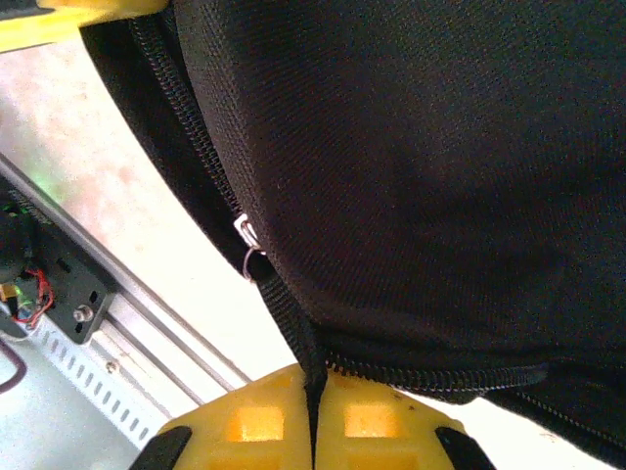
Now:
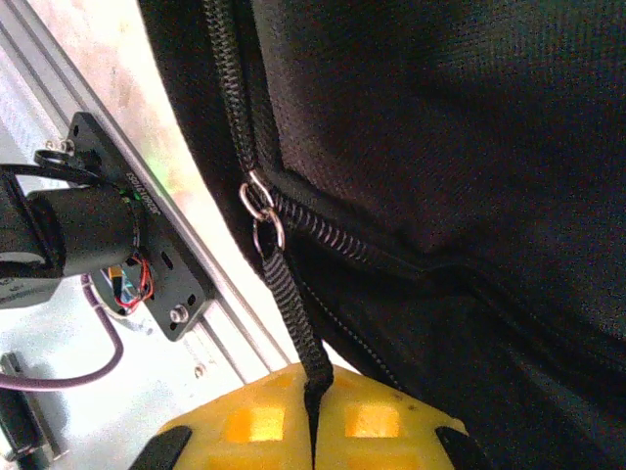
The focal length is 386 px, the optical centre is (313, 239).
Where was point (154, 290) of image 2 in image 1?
[53, 298]
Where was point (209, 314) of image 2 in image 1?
[114, 309]
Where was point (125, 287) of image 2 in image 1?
[22, 305]
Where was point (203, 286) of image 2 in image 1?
[104, 281]
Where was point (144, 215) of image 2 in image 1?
[33, 227]
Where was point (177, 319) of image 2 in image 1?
[81, 319]
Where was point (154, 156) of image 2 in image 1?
[37, 170]
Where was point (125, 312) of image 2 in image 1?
[25, 332]
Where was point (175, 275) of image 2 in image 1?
[74, 278]
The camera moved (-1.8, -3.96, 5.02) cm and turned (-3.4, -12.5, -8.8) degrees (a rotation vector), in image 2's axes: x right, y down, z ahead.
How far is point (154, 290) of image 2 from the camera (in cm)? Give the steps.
In image 1: (53, 298)
Lens distortion: small
With the camera's turn undone = (53, 298) rotated by (3.4, 12.5, 8.8) degrees = (158, 240)
Shift in y = 240 - 290 = -50 px
Pixels from centre = 240 - 239 = 1 px
Depth = (focal length * move down - pixels from centre * move ahead) / shift = (386 * (-3.96) - 1 * 5.02) / (-50) = (-1528.56 - 5.02) / (-50) = -1533.58 / (-50) = 30.7 cm
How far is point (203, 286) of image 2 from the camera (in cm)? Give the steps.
In image 1: (104, 281)
Lens distortion: small
With the camera's turn undone = (104, 281) rotated by (3.4, 12.5, 8.8) degrees = (201, 232)
Shift in y = 232 - 286 = -54 px
Pixels from centre = 232 - 239 = -7 px
Depth = (focal length * move down - pixels from centre * move ahead) / shift = (386 * (-3.96) - (-7) * 5.02) / (-54) = (-1528.56 - (-35.14)) / (-54) = -1493.42 / (-54) = 27.7 cm
